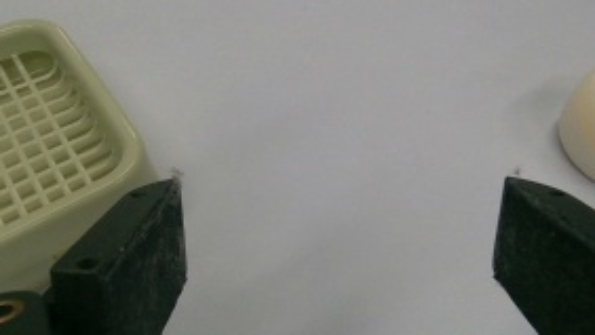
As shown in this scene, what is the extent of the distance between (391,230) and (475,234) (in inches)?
1.41

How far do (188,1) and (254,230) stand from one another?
176 millimetres

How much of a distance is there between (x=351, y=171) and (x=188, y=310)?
0.094m

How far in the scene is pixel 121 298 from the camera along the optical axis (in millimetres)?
69

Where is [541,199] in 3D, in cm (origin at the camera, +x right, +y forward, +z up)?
(4.7, 8.9, -0.6)

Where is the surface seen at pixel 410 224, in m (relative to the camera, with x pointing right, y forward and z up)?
(0.048, 0.195, -0.024)

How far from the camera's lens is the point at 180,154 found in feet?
0.704

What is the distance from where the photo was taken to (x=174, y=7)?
0.950 ft

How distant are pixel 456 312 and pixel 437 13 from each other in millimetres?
200

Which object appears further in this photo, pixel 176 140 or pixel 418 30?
pixel 418 30

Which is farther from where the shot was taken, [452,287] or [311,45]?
[311,45]

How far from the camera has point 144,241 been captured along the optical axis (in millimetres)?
78

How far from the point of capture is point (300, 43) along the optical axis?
27.1 cm

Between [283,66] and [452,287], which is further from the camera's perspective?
[283,66]

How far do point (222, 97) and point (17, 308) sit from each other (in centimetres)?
18.4

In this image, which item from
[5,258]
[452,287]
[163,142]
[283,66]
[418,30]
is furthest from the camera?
[418,30]

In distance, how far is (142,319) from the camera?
77 millimetres

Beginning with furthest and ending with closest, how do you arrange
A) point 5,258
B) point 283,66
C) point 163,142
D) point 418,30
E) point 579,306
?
point 418,30, point 283,66, point 163,142, point 5,258, point 579,306

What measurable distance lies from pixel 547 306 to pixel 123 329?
74 millimetres

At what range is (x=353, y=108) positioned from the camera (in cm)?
23.8

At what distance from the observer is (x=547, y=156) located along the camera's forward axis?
22.2 centimetres

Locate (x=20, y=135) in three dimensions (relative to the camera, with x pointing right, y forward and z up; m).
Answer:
(-0.119, 0.196, 0.014)

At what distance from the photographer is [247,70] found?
10.00 inches
